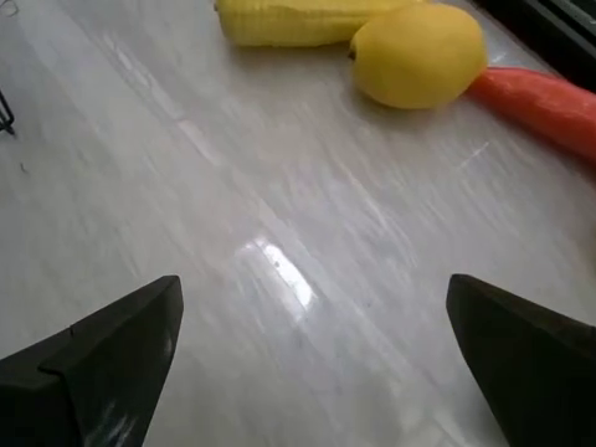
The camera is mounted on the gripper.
> To move the view from the yellow corn cob over to the yellow lemon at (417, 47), should the camera pan left or right? Return JSON.
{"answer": "right"}
> If you pull the yellow lemon toward the centre of the photo, on which side of it are you, left or right? Return JSON.
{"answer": "left"}
